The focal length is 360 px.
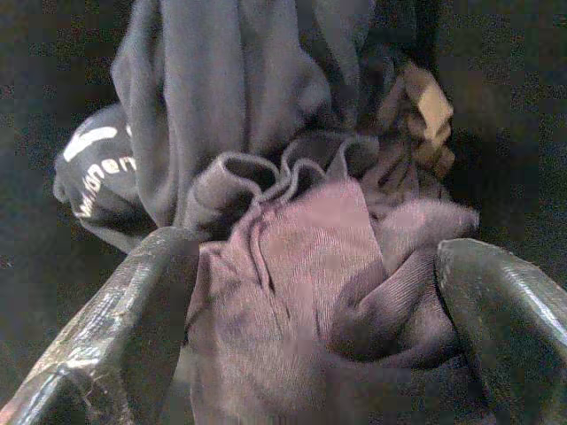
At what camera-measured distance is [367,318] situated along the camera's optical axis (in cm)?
8.7

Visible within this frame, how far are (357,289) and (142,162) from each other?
11.6cm

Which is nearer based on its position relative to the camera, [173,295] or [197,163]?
[173,295]

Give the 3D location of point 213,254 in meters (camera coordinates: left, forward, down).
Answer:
(0.022, 0.108, 0.013)

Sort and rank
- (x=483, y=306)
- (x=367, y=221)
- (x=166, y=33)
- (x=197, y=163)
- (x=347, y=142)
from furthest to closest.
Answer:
1. (x=347, y=142)
2. (x=197, y=163)
3. (x=166, y=33)
4. (x=367, y=221)
5. (x=483, y=306)

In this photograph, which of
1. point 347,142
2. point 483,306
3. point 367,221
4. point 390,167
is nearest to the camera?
point 483,306

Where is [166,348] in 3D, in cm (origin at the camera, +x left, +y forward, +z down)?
(2.5, 7.6, 2.9)

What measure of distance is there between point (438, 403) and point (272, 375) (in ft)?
0.124

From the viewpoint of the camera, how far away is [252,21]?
0.475ft

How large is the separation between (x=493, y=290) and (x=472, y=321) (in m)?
0.010

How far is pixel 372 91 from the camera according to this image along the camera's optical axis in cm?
21.0

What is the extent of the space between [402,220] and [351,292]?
32mm

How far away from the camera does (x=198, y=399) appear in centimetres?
9.1

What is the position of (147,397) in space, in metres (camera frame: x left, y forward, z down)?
(0.025, 0.065, 0.034)

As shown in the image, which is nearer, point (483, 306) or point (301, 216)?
point (483, 306)

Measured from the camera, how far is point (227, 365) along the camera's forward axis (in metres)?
0.093

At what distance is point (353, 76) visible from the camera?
0.174 m

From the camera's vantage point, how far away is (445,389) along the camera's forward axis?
8.0 centimetres

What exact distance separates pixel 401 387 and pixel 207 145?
0.118 metres

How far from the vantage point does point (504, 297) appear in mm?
74

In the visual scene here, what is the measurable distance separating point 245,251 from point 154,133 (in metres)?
0.081

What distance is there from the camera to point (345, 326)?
8.5 centimetres

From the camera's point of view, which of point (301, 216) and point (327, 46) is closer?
point (301, 216)
